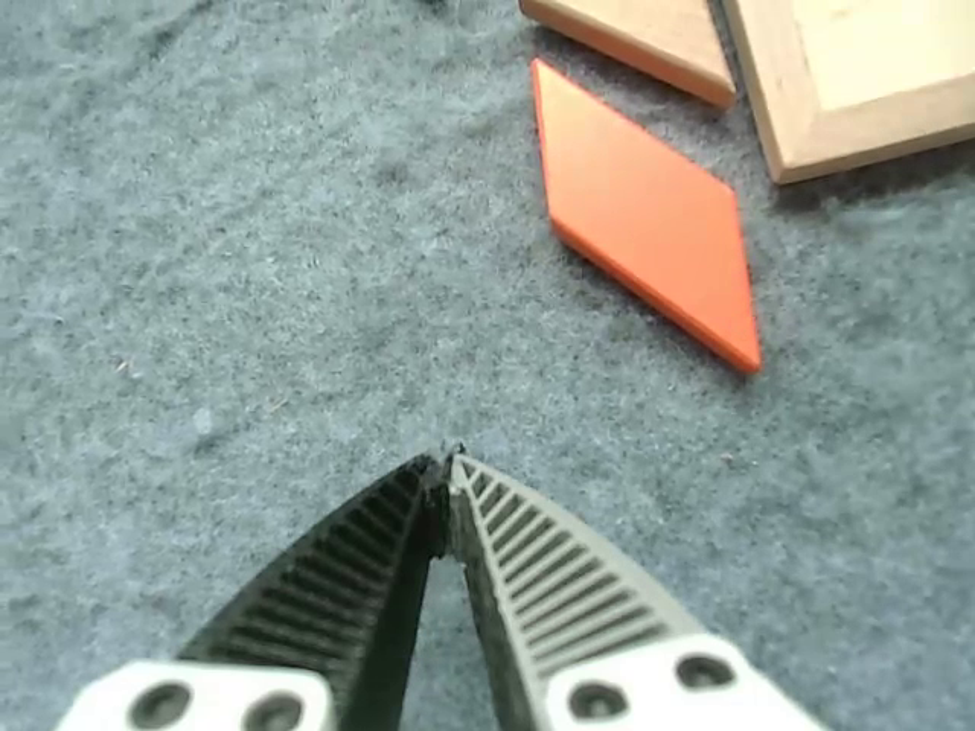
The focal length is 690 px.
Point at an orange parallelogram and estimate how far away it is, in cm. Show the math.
Pixel: (649, 212)
Opposite edges: (603, 272), (686, 159)
Size in pixels = √((686 − 603)² + (272 − 159)²) = 140 px
True size ≈ 2.6 cm
Depth = focal length × true size / size in pixels = 690 × 2.6 / 140 = 12.8 cm
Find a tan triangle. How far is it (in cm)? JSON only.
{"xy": [640, 38], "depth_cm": 13.4}
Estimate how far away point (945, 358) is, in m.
0.127
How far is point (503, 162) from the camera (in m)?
0.146
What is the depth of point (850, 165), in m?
0.128
